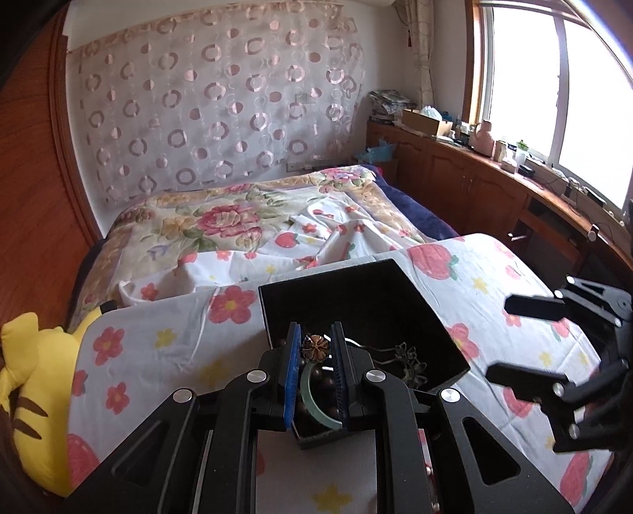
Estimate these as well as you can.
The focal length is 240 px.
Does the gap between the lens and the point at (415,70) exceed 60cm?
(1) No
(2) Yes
2
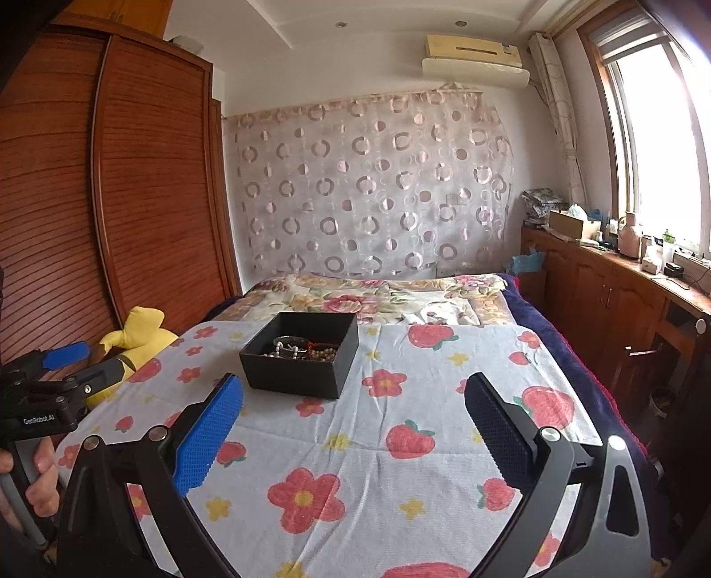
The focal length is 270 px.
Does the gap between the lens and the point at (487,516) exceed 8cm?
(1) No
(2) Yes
2
